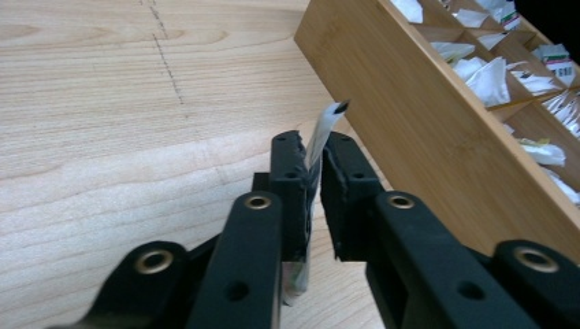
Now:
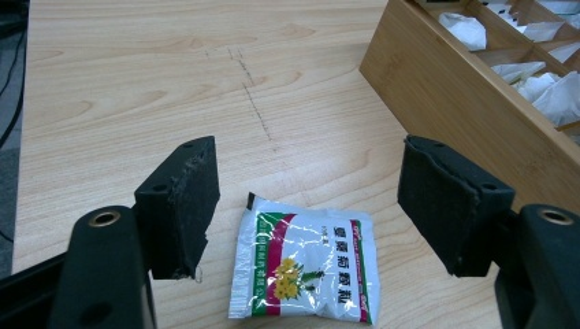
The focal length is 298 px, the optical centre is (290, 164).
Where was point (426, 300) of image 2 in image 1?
[350, 290]
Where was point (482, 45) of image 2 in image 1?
[419, 22]
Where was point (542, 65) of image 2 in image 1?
[472, 48]
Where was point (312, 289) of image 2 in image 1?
hidden
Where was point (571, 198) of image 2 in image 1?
[494, 179]
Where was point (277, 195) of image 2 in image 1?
[184, 169]
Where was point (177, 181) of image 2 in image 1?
on the gripper
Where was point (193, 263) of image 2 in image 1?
on the gripper
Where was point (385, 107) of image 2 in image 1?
[319, 81]
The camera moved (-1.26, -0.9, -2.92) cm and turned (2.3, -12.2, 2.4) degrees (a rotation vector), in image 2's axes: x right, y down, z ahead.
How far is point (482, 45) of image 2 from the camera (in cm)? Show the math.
Same point in image 1: (419, 22)
Lens distortion: small
Corrected for the turn = (419, 22) rotated by (-2.3, 12.2, -2.4) degrees = (493, 13)
Disparity in y = 13 - 45 = -32 px
Pixels from centre = 13 - 164 = -151 px
Depth = (focal length * move down - pixels from centre * move ahead) / disparity = (298 * (-0.9) - (-151) * (-2.92)) / (-32) = (-268.2 - 440.92) / (-32) = -709.12 / (-32) = 22.2 cm
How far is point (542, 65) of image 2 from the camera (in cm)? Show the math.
Same point in image 1: (472, 48)
Lens distortion: small
Corrected for the turn = (472, 48) rotated by (-2.3, 12.2, -2.4) degrees = (563, 33)
Disparity in y = 33 - 65 = -32 px
Pixels from centre = 33 - 164 = -131 px
Depth = (focal length * move down - pixels from centre * move ahead) / disparity = (298 * (-0.9) - (-131) * (-2.92)) / (-32) = (-268.2 - 382.52) / (-32) = -650.72 / (-32) = 20.3 cm
